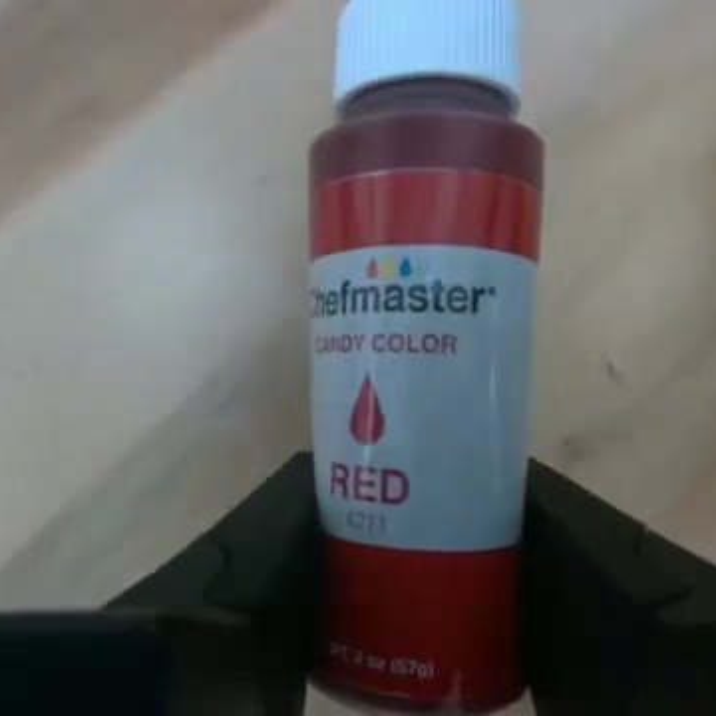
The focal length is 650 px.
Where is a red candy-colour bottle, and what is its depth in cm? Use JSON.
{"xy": [420, 378], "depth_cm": 7.6}
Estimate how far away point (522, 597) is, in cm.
8.4
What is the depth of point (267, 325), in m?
0.110
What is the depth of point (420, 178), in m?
0.075
